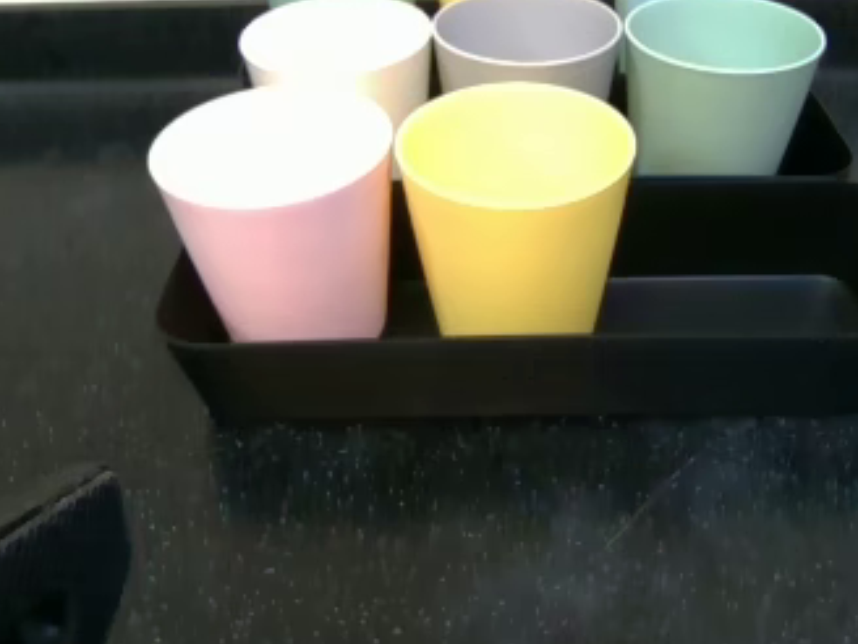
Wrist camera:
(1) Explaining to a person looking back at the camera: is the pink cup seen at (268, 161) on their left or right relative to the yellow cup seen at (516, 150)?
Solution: right
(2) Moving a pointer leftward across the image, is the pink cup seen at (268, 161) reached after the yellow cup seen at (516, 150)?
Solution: yes
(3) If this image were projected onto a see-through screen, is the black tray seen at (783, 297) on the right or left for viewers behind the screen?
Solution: left
